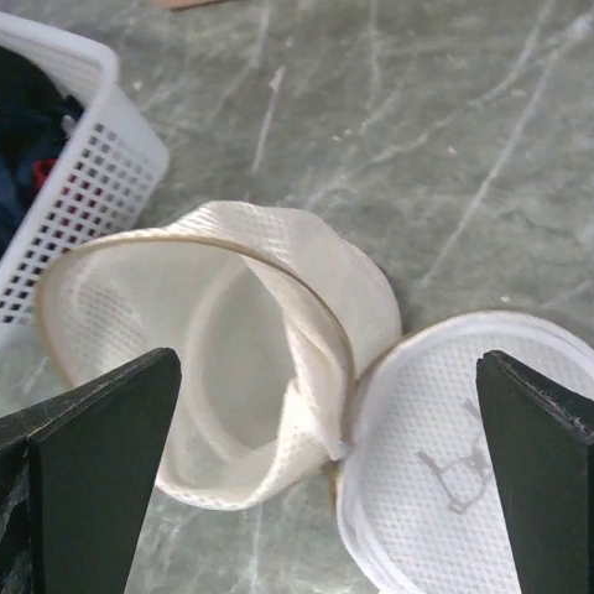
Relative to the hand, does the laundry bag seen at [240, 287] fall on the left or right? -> Left, judging by the image.
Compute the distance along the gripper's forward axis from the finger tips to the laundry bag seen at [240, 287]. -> 17.8 cm along the approach axis.
